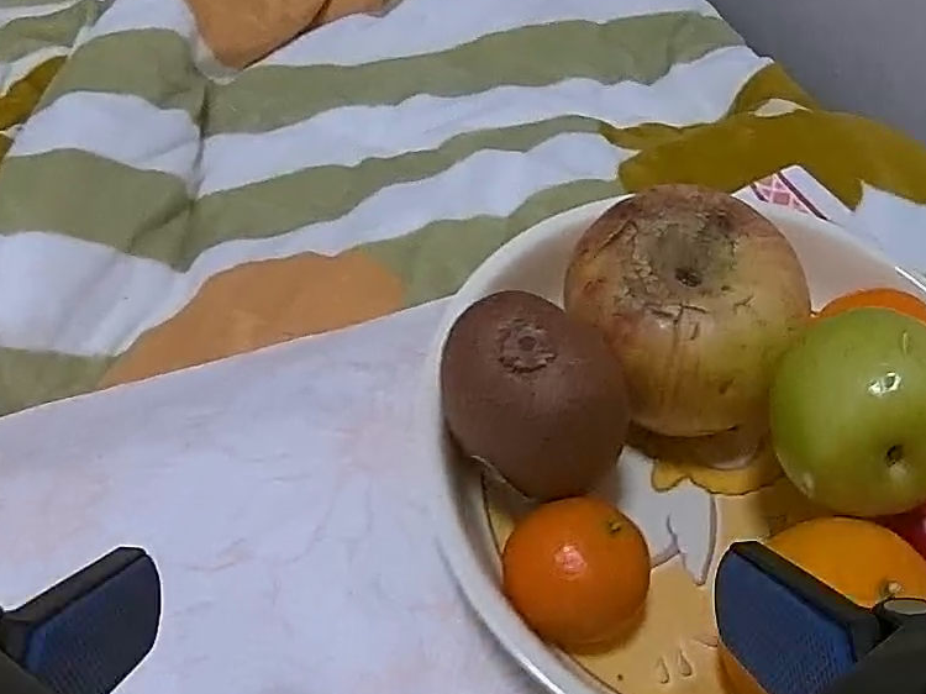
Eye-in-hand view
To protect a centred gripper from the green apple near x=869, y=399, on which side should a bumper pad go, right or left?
right

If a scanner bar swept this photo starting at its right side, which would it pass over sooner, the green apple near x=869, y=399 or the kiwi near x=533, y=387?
the green apple

